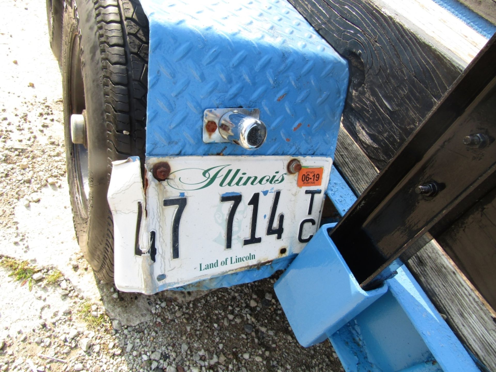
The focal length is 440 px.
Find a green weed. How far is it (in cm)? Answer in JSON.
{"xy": [91, 318], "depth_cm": 85.2}
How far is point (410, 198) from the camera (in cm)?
60.2
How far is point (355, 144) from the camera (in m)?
0.793
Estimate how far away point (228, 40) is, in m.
0.618
